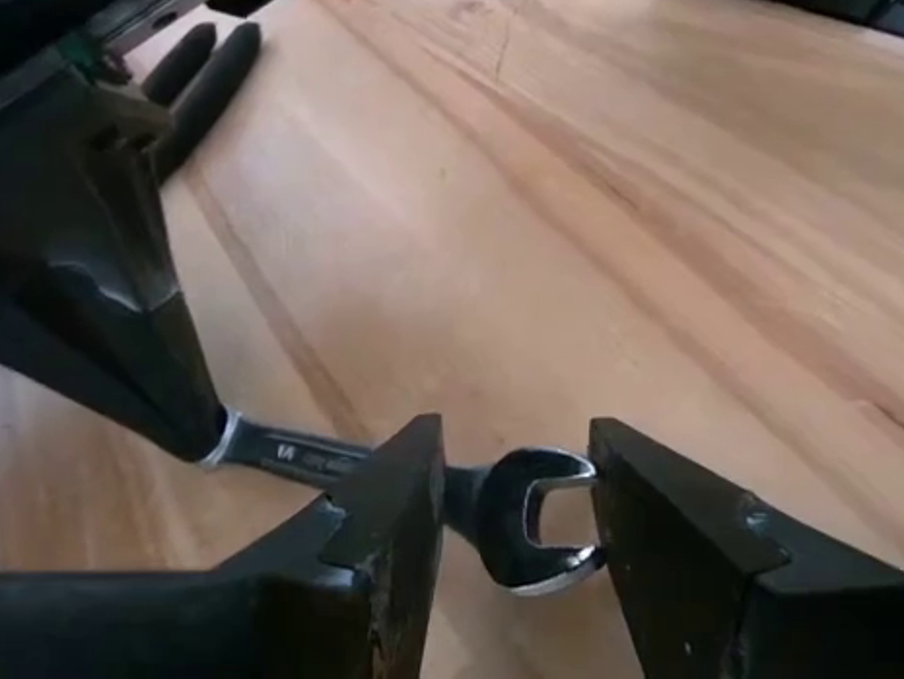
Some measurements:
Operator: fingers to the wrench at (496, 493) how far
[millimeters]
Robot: The fingertips are 12 mm from the wrench at (496, 493).
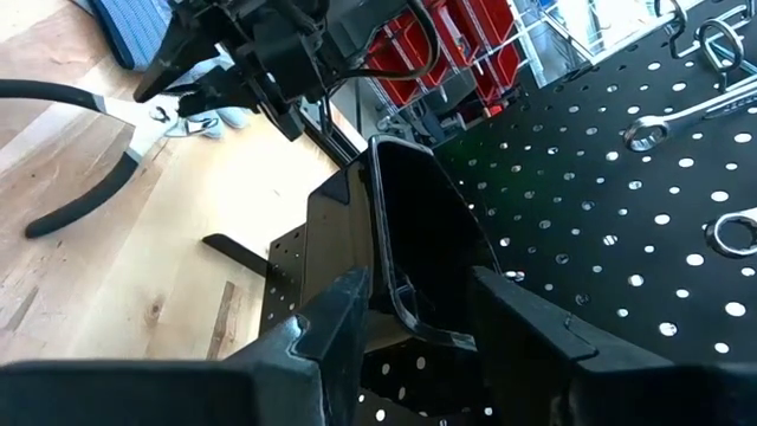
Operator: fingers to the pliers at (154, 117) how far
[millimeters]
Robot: The fingertips are 278 mm from the pliers at (154, 117).
